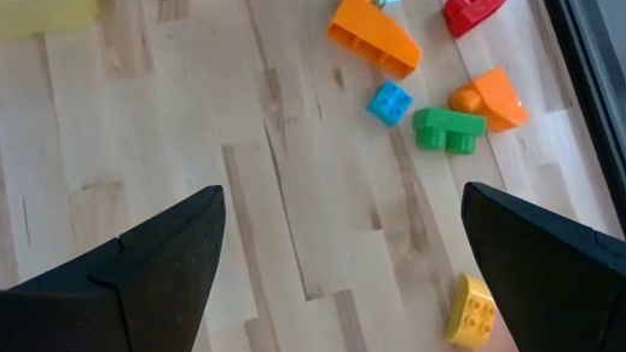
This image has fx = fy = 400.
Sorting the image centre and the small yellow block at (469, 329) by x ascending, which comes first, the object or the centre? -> the centre
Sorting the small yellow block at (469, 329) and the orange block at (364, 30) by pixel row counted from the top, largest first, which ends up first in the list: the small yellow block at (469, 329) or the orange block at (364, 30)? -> the small yellow block
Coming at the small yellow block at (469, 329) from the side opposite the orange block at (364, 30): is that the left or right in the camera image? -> right
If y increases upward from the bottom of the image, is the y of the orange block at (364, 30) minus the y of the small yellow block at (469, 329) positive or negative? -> positive
